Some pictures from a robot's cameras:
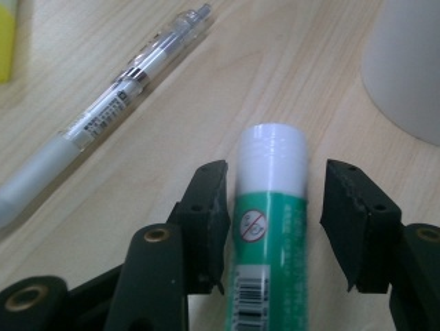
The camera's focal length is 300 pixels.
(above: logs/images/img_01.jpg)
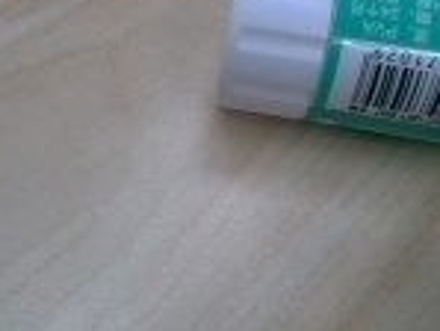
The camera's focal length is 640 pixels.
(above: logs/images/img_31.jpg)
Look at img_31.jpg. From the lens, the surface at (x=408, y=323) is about 4 inches away.
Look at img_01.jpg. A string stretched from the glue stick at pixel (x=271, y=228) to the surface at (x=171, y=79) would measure 4 inches.
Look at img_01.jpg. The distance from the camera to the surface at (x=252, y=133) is 4 inches.
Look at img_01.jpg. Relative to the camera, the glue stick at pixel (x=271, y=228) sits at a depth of 3 inches.
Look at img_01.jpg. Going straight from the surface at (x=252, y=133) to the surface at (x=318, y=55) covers 3 inches.
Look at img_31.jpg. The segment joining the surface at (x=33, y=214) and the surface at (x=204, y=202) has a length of 1 inch.
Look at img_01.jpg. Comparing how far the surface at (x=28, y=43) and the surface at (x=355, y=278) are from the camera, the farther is the surface at (x=28, y=43).
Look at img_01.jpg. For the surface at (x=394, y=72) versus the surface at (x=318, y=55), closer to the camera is the surface at (x=394, y=72).
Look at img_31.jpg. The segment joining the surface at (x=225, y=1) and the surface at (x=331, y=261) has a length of 2 inches.
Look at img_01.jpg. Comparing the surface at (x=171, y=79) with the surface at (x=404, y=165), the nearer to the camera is the surface at (x=404, y=165).
